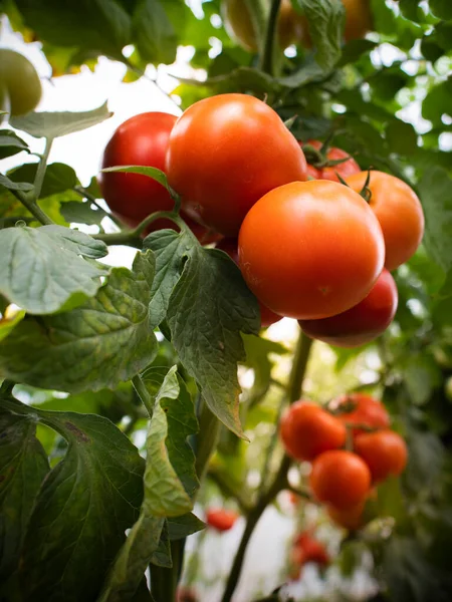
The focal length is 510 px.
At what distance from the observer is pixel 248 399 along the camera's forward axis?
78 cm

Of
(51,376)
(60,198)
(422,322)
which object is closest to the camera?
(51,376)

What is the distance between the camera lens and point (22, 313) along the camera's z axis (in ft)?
1.83

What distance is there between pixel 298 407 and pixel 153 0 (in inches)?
22.5

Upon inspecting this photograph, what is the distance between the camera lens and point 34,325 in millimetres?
225

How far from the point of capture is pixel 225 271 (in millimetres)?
335

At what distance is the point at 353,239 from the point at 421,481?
854 mm

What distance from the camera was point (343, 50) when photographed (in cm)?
53

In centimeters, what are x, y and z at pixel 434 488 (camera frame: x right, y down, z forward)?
(41, 37, 100)

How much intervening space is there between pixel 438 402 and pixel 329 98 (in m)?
0.90

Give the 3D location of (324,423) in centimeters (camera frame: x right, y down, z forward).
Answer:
(14, 18, 74)

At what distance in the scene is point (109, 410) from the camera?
27.4 inches

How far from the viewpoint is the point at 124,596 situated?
24 cm

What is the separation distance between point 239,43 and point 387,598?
1099mm

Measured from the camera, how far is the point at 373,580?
130cm

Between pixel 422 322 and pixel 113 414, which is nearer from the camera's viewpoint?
pixel 113 414

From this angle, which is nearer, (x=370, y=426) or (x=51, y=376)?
(x=51, y=376)

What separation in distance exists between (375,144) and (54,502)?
476 mm

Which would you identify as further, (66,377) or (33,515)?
(33,515)

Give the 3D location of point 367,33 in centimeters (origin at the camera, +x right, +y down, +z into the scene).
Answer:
(18, -35, 66)

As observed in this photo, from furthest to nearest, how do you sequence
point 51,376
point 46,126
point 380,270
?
point 46,126 > point 380,270 > point 51,376

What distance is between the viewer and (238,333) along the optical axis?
12.8 inches

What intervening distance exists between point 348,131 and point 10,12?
18.5 inches
